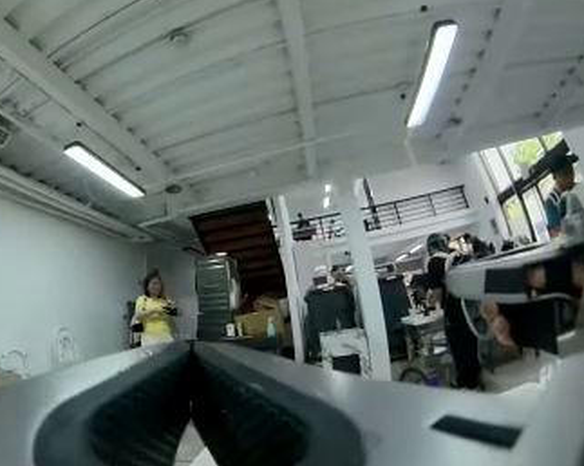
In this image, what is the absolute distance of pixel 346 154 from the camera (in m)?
3.80

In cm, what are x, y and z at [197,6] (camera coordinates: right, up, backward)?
(-47.8, 144.4, -131.9)

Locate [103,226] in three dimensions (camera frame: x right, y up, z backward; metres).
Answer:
(-2.847, 0.049, -3.502)

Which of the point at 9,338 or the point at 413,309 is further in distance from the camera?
the point at 413,309

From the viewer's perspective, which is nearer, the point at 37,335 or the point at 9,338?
the point at 9,338

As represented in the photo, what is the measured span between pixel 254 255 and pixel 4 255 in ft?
12.81

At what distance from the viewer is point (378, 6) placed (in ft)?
5.54

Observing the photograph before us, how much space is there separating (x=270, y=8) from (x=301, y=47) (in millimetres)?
343

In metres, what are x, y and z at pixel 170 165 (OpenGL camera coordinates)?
(-1.441, 0.835, -3.018)

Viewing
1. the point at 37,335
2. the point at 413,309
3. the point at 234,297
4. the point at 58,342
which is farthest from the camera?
the point at 234,297

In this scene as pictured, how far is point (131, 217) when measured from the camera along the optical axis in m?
3.93

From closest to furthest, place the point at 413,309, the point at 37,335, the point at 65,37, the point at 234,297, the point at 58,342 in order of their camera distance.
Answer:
the point at 65,37
the point at 37,335
the point at 58,342
the point at 413,309
the point at 234,297

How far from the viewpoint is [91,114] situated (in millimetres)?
1648

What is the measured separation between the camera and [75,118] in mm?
1776

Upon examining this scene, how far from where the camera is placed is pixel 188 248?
5.63 m

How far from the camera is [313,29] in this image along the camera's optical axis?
1.78 metres

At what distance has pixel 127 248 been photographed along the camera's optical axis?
4.32 meters

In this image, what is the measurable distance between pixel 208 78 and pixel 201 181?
1895 millimetres

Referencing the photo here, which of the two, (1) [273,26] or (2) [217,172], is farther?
(2) [217,172]

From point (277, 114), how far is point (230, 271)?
7.623 feet

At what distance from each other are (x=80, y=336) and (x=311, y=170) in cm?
389.2

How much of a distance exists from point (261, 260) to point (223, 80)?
138.08 inches

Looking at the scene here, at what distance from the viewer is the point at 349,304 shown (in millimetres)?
3766
